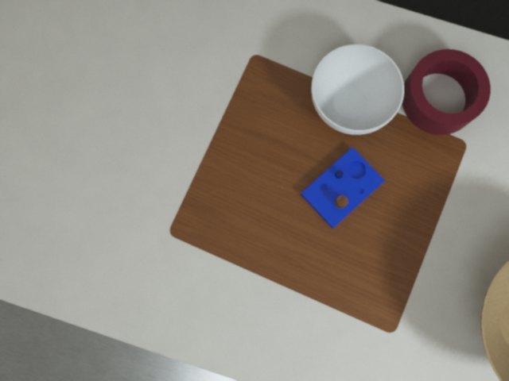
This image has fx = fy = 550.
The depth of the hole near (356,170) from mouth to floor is 0.005 metres.
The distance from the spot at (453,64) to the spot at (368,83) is 0.117 metres.
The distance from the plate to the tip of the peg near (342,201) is 0.017 metres.
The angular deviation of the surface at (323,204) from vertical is 90 deg.
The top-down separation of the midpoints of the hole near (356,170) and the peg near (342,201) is 0.052 metres.
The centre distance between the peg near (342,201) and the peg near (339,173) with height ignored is 0.039 metres.
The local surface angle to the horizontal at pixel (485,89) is 0 deg.
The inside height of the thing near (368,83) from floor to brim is 0.057 metres.
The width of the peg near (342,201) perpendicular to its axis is 0.015 metres.
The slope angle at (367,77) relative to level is 41 deg.
